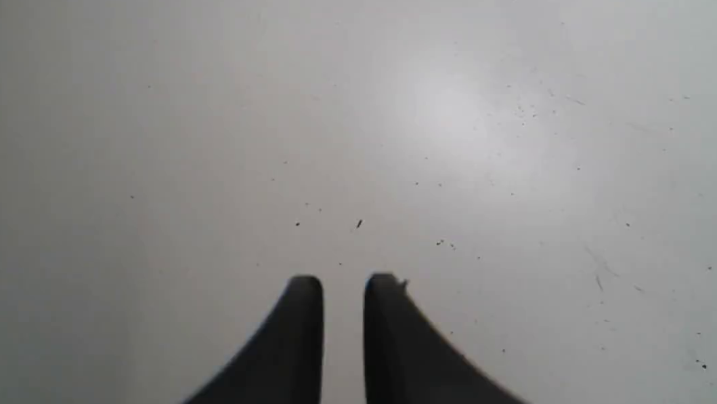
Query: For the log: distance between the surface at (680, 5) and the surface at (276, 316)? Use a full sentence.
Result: As the crow flies, the surface at (680, 5) to the surface at (276, 316) is 33.3 centimetres.
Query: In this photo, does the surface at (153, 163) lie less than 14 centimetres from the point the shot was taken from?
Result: nope
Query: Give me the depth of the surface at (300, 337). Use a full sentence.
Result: Seen from the camera, the surface at (300, 337) lies at a depth of 9.1 centimetres.
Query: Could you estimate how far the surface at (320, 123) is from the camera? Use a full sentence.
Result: The distance between the lens and the surface at (320, 123) is 29.9 centimetres.
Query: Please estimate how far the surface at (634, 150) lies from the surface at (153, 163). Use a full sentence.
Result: The distance from the surface at (634, 150) to the surface at (153, 163) is 23.5 centimetres.
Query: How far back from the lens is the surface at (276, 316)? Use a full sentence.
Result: By my estimate, the surface at (276, 316) is 9.8 centimetres from the camera.
